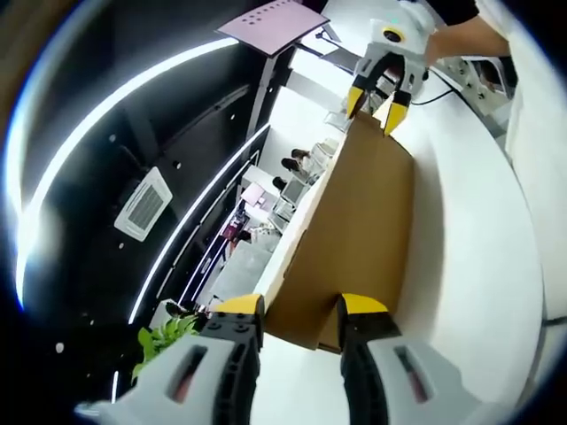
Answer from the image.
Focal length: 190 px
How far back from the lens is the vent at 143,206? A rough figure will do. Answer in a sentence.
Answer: The vent at 143,206 lies at roughly 189 cm from the camera.
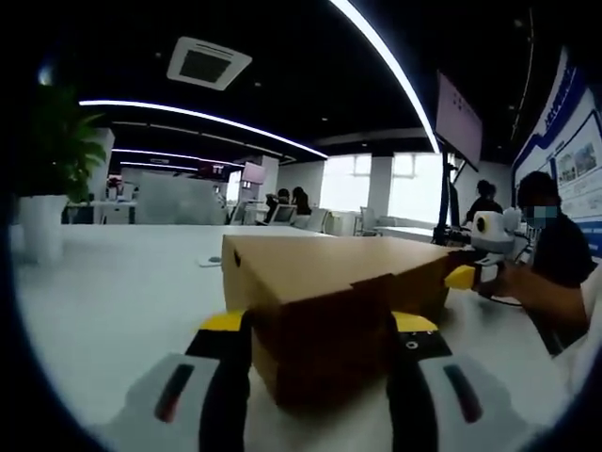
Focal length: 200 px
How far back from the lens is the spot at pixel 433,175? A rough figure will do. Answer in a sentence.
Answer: The spot at pixel 433,175 lies at roughly 423 cm from the camera.
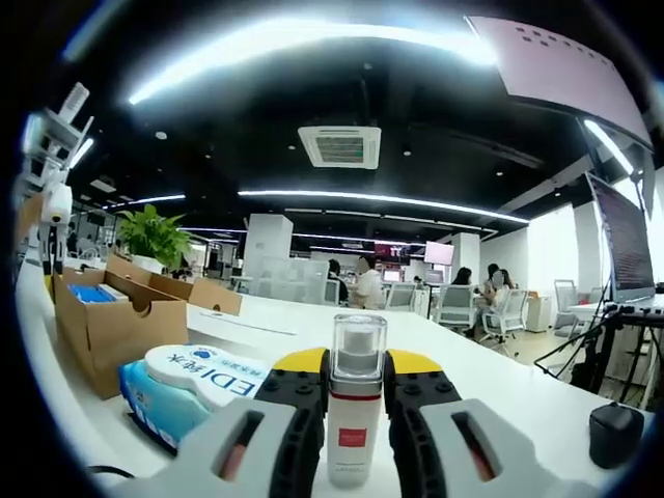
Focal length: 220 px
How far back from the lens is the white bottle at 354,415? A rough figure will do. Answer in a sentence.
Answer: The white bottle at 354,415 lies at roughly 9 cm from the camera.
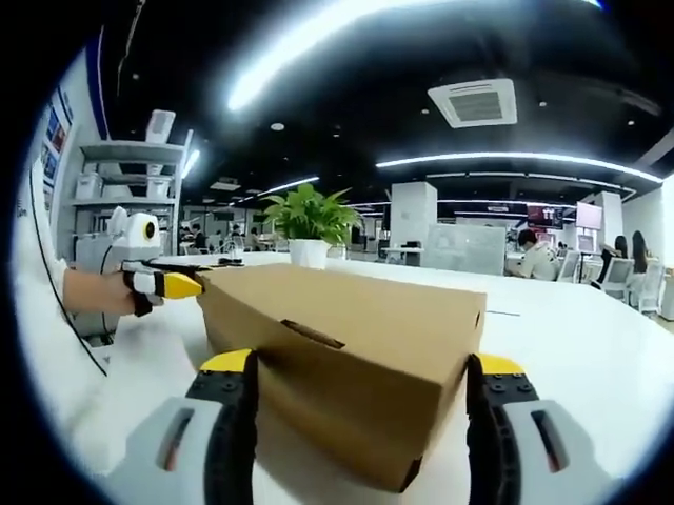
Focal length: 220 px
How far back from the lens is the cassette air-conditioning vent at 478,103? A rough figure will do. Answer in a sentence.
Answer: The cassette air-conditioning vent at 478,103 lies at roughly 172 cm from the camera.
